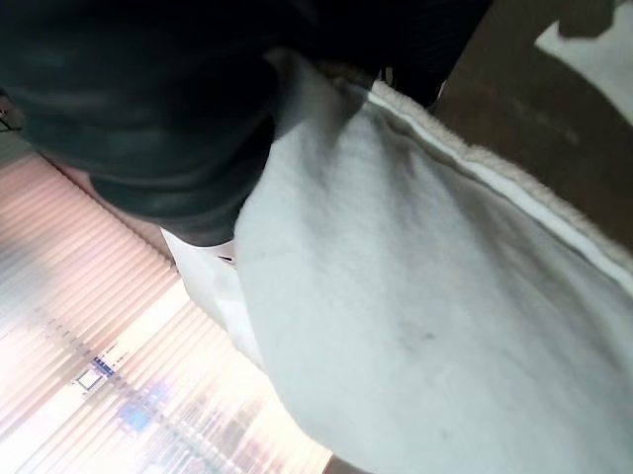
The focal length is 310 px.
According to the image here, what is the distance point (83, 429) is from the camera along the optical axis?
4.495ft

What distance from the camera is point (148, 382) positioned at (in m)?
1.50

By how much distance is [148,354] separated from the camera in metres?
1.55

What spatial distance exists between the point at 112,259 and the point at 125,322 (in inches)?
13.77

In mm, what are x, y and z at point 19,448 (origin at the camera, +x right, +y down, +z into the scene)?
(-1166, 814, 1283)

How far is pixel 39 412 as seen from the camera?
1.35 meters

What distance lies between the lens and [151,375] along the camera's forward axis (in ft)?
4.97

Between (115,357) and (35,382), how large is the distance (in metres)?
0.32

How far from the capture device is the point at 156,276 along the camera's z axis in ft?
5.57

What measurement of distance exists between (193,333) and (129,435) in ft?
1.65

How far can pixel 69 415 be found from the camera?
54.13 inches

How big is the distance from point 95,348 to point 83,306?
21.7 centimetres

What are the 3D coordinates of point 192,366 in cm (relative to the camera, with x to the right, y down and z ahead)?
(-54.5, 57.4, 157.8)

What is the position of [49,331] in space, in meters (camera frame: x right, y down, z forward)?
(-1.175, 0.368, 1.473)

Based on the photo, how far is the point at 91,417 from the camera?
1.39 m

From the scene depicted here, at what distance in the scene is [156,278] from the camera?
169.4cm

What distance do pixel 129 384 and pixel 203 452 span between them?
0.47m
